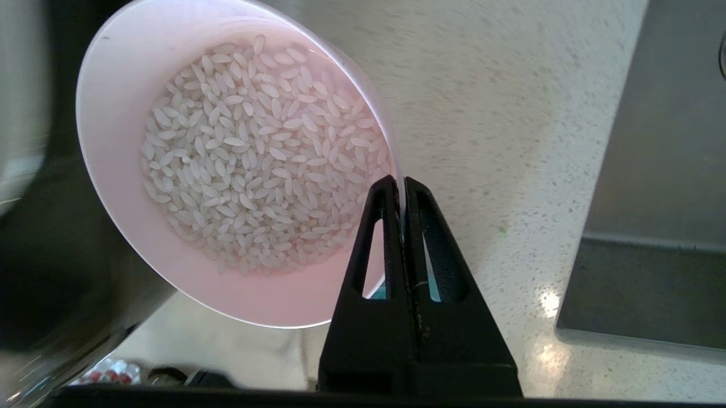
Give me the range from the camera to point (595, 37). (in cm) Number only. 27.1
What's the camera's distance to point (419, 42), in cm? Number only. 28.7
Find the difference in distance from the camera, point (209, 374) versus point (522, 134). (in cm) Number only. 14.0
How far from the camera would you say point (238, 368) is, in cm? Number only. 43.3
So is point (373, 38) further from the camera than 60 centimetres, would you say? no
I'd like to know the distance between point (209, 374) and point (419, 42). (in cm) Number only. 43.6
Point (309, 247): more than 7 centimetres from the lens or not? yes
